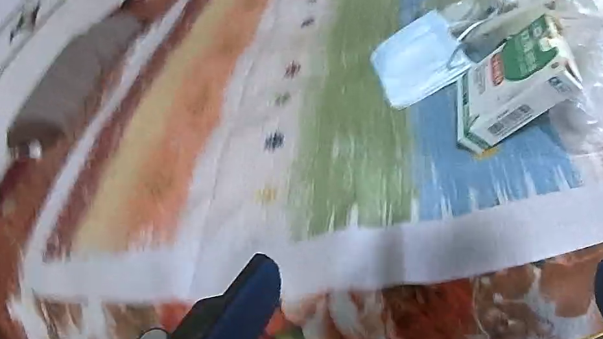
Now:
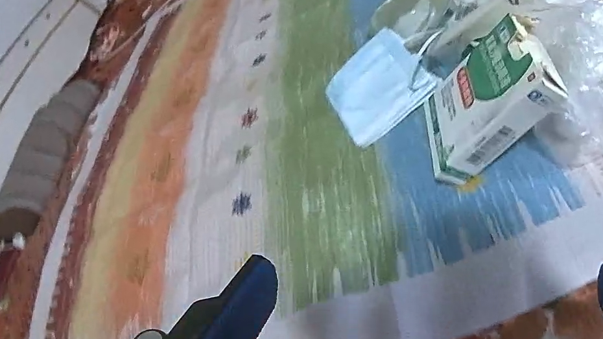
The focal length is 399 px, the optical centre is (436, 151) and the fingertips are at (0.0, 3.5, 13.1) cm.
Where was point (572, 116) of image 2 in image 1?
[583, 106]
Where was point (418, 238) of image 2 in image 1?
[432, 190]
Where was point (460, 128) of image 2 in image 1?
[487, 102]
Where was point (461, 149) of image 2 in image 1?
[485, 119]
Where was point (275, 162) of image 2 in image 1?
[311, 110]
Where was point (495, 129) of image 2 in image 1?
[516, 106]
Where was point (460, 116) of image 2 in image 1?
[488, 92]
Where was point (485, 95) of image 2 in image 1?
[512, 76]
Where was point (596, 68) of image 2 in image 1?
out of view
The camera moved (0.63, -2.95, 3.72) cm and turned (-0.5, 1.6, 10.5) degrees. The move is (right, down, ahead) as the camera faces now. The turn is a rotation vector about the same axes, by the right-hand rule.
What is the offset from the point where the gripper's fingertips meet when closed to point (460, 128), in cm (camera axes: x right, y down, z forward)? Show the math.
In image 1: (487, 102)
Lens distortion: small
Corrected for the turn = (487, 102) rotated by (0.5, -1.6, -10.5) degrees = (466, 91)
Parallax in y = 91 - 128 = -37 px
Pixels from centre = 91 - 151 = -60 px
Depth = (focal length * move down - pixels from centre * move ahead) / parallax = (399 * (-2.95) - (-60) * 3.72) / (-37) = (-1177.05 - (-223.2)) / (-37) = -953.85 / (-37) = 25.8 cm
Right of the camera = (x - centre x) * depth / focal length = (460 - 436) * 25.8 / 399 = 1.6 cm
Down from the camera = (y - centre y) * depth / focal length = (128 - 151) * 25.8 / 399 = -1.5 cm
Offset = (right, down, depth) - fingertips = (1.6, -1.5, 25.8) - (0.0, 3.5, 13.1) = (1.6, -5.0, 12.7) cm
Between the fingers? no
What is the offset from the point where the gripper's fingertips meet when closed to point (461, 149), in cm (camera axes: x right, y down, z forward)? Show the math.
In image 1: (485, 119)
Lens distortion: small
Corrected for the turn = (485, 119) rotated by (0.5, -1.6, -10.5) degrees = (467, 108)
Parallax in y = 108 - 149 = -41 px
Pixels from centre = 108 - 151 = -43 px
Depth = (focal length * move down - pixels from centre * move ahead) / parallax = (399 * (-2.95) - (-43) * 3.72) / (-41) = (-1177.05 - (-159.96)) / (-41) = -1017.09 / (-41) = 24.8 cm
Right of the camera = (x - centre x) * depth / focal length = (461 - 436) * 24.8 / 399 = 1.6 cm
Down from the camera = (y - centre y) * depth / focal length = (149 - 151) * 24.8 / 399 = -0.1 cm
Offset = (right, down, depth) - fingertips = (1.6, -0.1, 24.8) - (0.0, 3.5, 13.1) = (1.6, -3.6, 11.7) cm
Between the fingers? no
